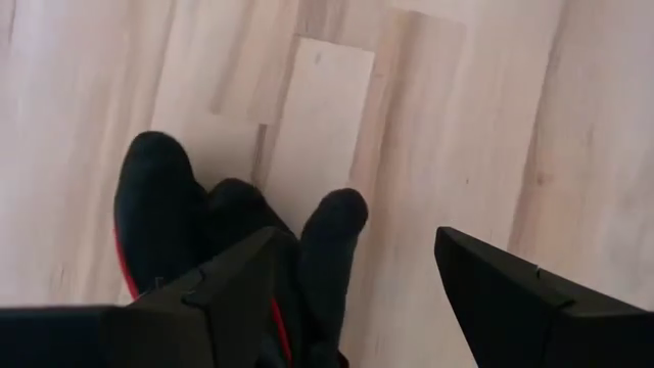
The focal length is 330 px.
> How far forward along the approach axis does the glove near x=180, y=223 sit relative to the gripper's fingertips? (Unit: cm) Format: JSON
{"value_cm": 1.9}
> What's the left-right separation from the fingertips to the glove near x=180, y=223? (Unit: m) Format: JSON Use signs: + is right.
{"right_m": -0.068}
